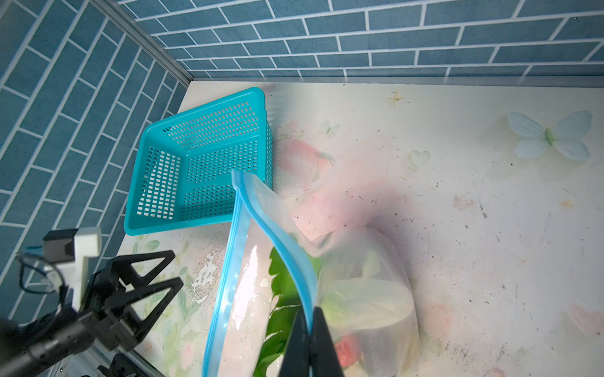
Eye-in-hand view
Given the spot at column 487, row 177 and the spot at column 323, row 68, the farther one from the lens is the spot at column 323, row 68.
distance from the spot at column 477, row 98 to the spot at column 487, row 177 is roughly 14.8 cm
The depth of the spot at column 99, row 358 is 52.7 cm.
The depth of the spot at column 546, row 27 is 32.0 cm.
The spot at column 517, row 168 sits 35.0 cm from the camera.
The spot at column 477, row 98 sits 39.8 cm from the camera.
